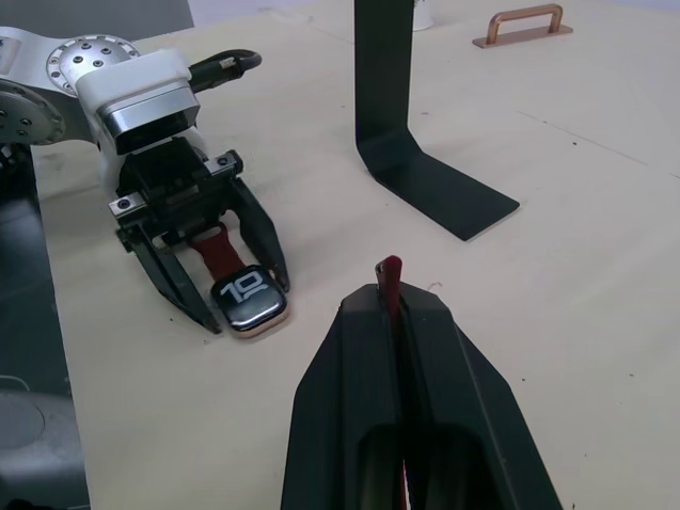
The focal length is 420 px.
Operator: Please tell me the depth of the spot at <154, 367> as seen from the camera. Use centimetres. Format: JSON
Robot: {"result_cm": 21.3}
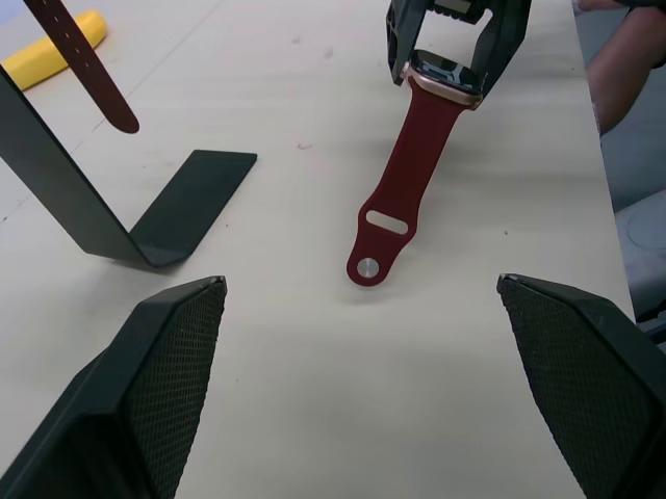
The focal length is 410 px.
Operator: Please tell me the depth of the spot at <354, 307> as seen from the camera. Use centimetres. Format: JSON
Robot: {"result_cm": 21.3}
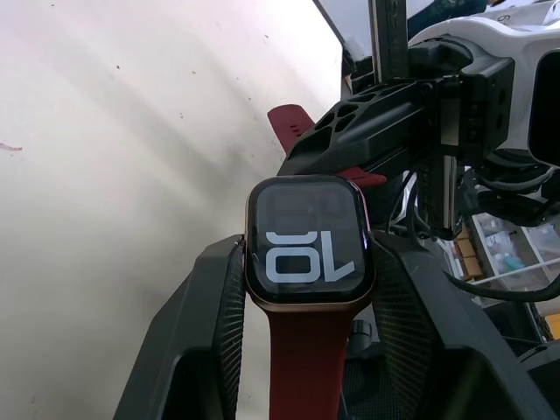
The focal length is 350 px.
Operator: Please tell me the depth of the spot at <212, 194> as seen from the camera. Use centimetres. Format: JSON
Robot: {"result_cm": 17.6}
